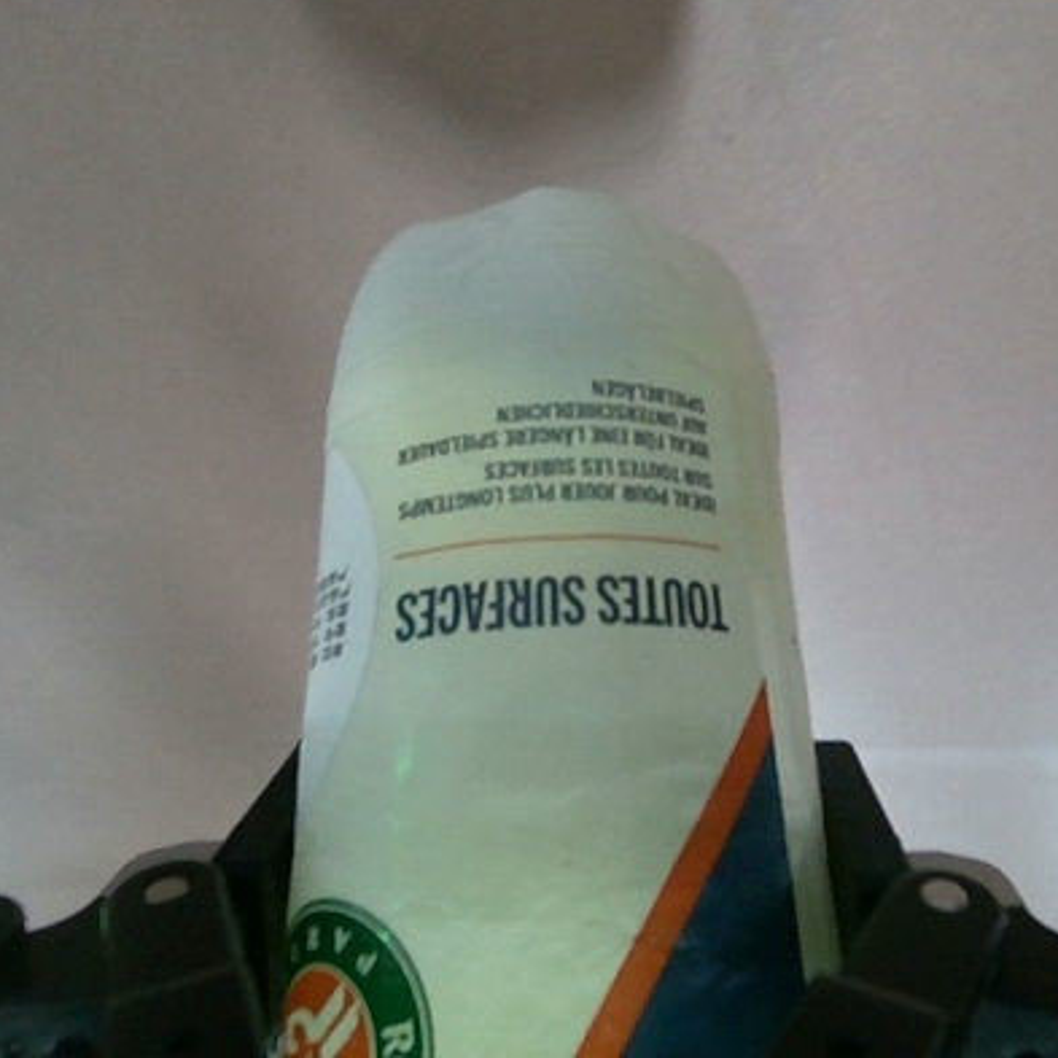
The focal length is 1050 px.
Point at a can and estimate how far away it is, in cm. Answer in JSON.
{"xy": [555, 631], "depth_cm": 12.0}
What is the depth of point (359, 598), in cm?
12.9
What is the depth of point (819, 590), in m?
0.377
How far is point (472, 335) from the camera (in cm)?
14.3
